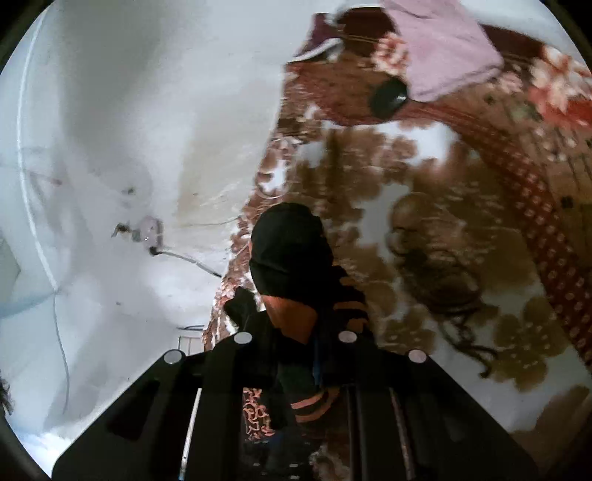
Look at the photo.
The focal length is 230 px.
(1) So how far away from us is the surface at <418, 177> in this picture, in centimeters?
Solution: 28.0 centimeters.
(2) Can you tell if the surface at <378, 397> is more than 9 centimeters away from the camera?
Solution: Nope.
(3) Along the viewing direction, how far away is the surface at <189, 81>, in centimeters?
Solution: 50.0 centimeters.
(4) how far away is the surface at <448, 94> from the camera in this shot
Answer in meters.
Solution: 0.219 meters.
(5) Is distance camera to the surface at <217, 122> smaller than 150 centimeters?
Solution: Yep.
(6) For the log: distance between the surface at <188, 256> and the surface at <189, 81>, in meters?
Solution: 0.772 meters.
